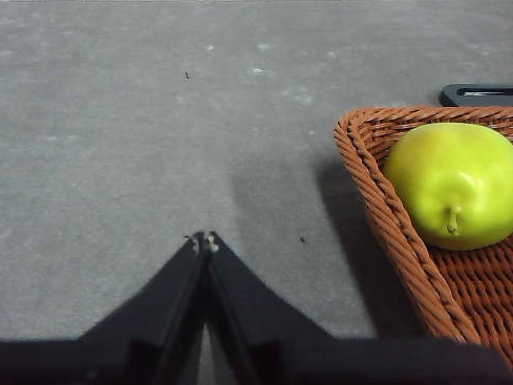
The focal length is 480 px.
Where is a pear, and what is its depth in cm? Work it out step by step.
Position in the image: (456, 182)
Opposite edges: (425, 123), (499, 242)
Apparent size = √((499 - 425)² + (242 - 123)²) = 140 px
True size ≈ 7.2 cm
Depth = focal length · true size / apparent size = 480 · 7.2 / 140 = 24.7 cm
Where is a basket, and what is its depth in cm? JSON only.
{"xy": [385, 215], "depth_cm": 22.7}
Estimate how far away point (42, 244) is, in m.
0.297
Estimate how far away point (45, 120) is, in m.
0.425
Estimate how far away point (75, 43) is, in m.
0.581
